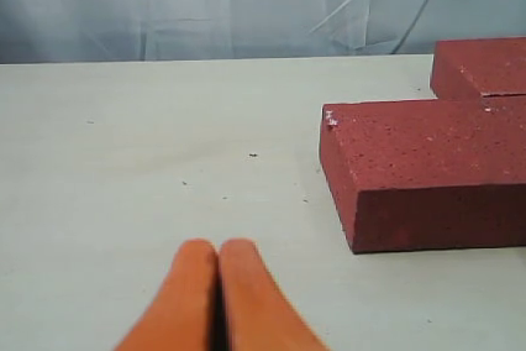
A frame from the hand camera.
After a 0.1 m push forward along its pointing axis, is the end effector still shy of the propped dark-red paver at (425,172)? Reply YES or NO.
YES
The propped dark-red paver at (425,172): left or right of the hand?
Right
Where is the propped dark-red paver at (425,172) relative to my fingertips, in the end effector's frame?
Right 0.136 m / down 0.094 m / forward 0.256 m
